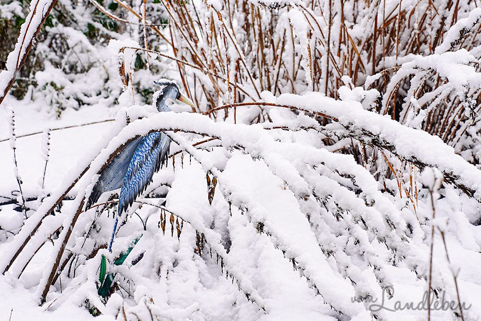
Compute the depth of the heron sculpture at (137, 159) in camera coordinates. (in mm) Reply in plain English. Looking through the camera, the heron sculpture at (137, 159) is about 1562 millimetres away.
